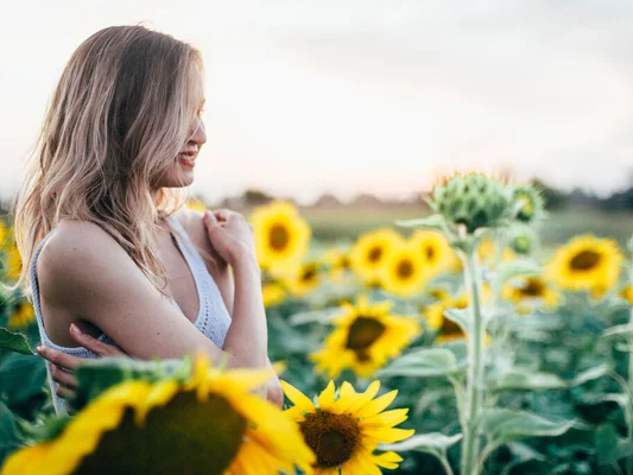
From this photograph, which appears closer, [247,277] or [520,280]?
[247,277]

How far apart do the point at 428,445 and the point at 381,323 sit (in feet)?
4.40

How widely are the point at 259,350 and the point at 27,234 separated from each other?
0.69 meters

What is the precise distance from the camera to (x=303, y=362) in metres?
3.84

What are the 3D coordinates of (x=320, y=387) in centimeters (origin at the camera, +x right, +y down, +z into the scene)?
(2, 79, 327)

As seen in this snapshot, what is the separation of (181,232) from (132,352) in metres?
0.56

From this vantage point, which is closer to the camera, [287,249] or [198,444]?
[198,444]

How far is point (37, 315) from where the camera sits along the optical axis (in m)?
1.51

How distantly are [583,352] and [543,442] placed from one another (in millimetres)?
1311

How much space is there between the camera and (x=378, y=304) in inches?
122

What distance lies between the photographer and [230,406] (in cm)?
67

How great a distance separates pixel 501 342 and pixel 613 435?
2.79 ft

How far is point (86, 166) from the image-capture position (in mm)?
1489

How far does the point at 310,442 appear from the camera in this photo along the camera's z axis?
117 cm

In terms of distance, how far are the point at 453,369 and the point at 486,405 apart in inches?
31.0

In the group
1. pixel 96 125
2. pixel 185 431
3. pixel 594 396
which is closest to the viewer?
pixel 185 431

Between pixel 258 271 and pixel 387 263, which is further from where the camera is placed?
pixel 387 263

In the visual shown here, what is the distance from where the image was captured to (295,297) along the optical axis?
198 inches

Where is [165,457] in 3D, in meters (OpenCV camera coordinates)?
(-0.16, 0.23, 0.64)

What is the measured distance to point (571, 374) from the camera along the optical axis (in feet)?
11.0

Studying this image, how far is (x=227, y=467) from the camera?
722 millimetres

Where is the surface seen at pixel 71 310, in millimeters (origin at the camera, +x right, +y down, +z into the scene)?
(-538, 161, 1367)

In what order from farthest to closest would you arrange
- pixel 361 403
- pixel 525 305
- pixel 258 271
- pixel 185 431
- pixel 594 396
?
pixel 525 305, pixel 594 396, pixel 258 271, pixel 361 403, pixel 185 431
